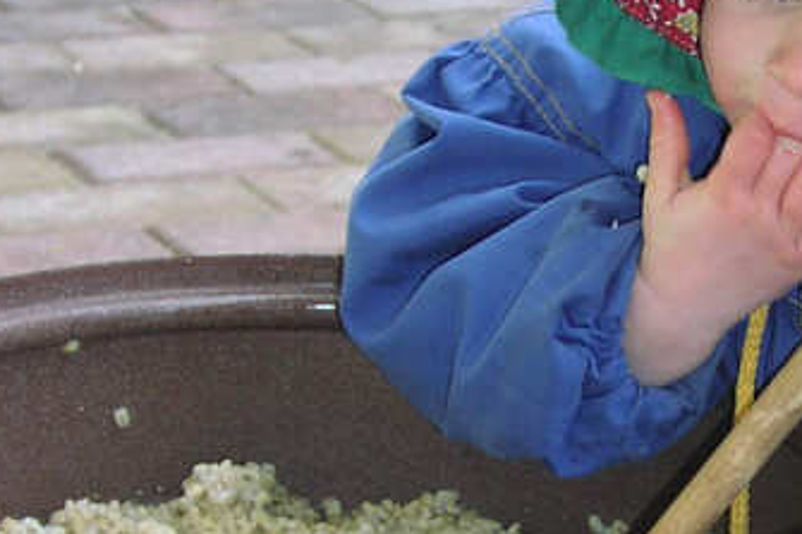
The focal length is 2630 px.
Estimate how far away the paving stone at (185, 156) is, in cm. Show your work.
Edge pixels: (80, 168), (318, 146)
True size ~ 30.5 cm
Size in the image = sqrt((318 - 80)**2 + (168 - 146)**2) = 239 px
Distance = focal length * true size / size in the image = 2630 * 30.5 / 239 = 335.6 cm
